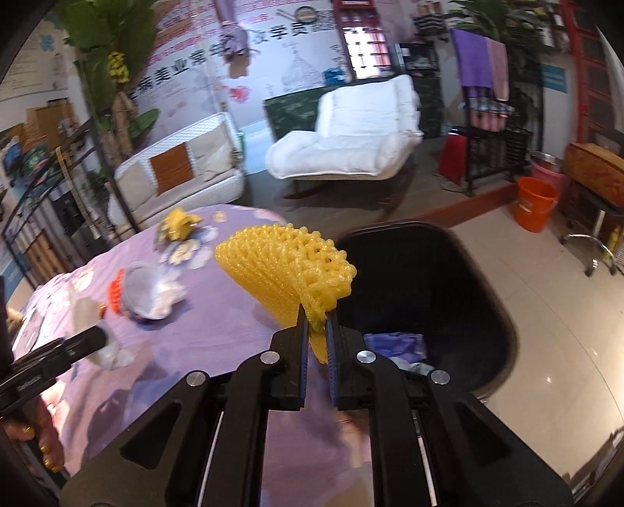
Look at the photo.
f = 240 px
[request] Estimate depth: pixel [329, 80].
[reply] Somewhere near 79.9 inches.
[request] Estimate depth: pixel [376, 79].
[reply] Somewhere near 81.5 inches.
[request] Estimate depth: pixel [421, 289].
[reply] Somewhere near 16.7 inches.
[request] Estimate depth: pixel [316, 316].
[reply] Somewhere near 4.1 inches.
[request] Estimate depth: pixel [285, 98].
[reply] Somewhere near 71.9 inches.
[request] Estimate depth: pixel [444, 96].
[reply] Somewhere near 79.0 inches.
